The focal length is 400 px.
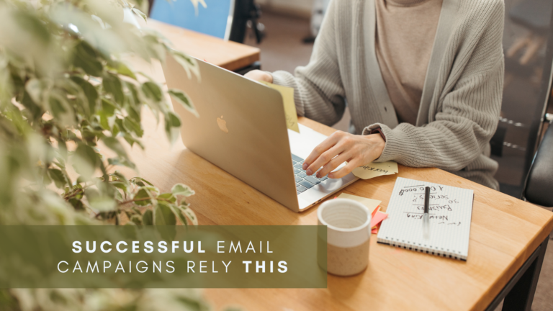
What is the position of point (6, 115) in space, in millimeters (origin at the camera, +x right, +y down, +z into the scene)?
(-363, -54, 539)

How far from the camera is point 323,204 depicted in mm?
612

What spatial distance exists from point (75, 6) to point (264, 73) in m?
0.70

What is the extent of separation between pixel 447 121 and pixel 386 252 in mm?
472

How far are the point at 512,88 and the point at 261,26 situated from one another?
3454 millimetres

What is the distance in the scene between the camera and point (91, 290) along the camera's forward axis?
1.19 ft

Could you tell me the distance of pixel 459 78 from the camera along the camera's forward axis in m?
1.02

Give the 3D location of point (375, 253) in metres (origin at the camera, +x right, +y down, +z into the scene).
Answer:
(0.16, 0.16, 0.66)

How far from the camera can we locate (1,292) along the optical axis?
360mm

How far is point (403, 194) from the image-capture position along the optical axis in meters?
0.79

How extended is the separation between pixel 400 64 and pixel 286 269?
0.80 meters

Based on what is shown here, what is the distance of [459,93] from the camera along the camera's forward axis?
3.26 ft

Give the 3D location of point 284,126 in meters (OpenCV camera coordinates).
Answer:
(0.01, -0.05, 0.64)

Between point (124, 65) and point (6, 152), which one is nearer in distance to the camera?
point (6, 152)

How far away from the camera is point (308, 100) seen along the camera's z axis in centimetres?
124

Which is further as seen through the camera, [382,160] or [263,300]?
[382,160]

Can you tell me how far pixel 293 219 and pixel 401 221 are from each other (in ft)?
0.63

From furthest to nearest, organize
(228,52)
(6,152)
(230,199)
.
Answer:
(228,52)
(230,199)
(6,152)

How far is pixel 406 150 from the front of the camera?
0.88 metres

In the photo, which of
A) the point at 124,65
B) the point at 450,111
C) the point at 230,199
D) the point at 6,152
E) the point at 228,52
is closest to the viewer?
the point at 6,152

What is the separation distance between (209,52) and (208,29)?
1.24 feet

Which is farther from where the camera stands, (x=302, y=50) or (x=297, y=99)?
(x=302, y=50)

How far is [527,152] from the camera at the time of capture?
4.00ft
